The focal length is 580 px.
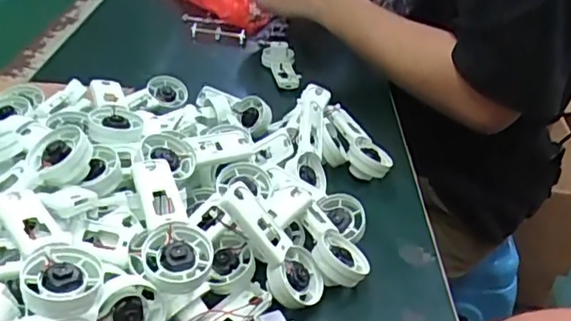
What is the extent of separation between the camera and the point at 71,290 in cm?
29.8

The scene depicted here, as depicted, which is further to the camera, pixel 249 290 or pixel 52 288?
pixel 249 290

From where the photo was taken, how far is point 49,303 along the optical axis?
286 millimetres

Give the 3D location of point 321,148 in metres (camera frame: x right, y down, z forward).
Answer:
(0.031, -0.011, 0.506)

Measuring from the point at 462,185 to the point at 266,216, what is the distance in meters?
0.425

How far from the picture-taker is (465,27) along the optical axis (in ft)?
1.921

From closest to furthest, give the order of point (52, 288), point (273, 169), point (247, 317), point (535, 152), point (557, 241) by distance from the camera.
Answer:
point (52, 288), point (247, 317), point (273, 169), point (535, 152), point (557, 241)

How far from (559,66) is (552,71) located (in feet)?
0.034

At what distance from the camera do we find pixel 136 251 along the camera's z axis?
1.170ft

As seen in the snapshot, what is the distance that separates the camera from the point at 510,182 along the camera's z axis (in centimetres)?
78.3

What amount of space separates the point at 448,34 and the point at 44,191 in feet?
1.464

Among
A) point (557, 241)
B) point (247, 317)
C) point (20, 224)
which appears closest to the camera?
point (20, 224)

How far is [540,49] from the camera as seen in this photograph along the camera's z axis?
541 mm

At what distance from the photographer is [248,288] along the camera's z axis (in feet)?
1.277

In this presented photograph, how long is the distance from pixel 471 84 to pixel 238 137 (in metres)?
0.262

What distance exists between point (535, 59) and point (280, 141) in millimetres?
259

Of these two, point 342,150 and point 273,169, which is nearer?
point 273,169

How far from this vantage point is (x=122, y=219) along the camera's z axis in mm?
372

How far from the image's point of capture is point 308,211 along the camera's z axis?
1.363 feet

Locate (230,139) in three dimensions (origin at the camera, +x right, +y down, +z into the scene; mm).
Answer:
(-41, -16, 436)

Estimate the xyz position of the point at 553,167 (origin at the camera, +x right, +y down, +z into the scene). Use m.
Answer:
(0.379, 0.010, 0.824)

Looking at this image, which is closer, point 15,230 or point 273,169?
point 15,230

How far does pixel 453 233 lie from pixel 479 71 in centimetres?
27.3
